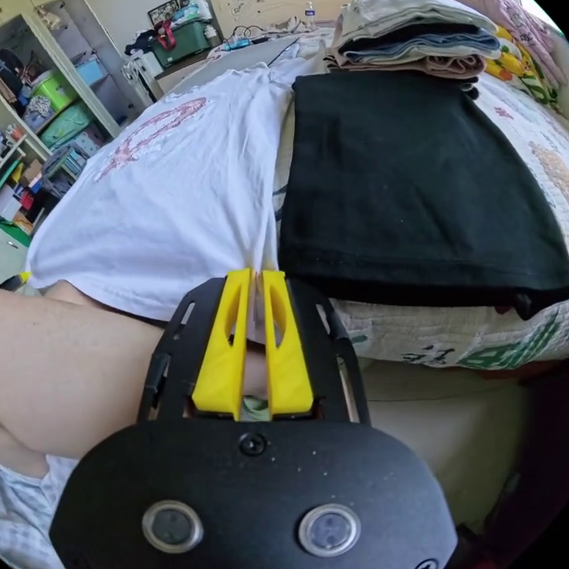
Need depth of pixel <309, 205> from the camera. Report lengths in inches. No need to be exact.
It's about 9 inches away.
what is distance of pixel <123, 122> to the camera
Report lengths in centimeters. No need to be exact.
The depth is 238 centimeters.
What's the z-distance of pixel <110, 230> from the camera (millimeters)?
About 318 millimeters from the camera.
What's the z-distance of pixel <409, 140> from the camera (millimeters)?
The camera is 242 millimeters from pixel <409, 140>.
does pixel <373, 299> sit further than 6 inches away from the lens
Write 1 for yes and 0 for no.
1
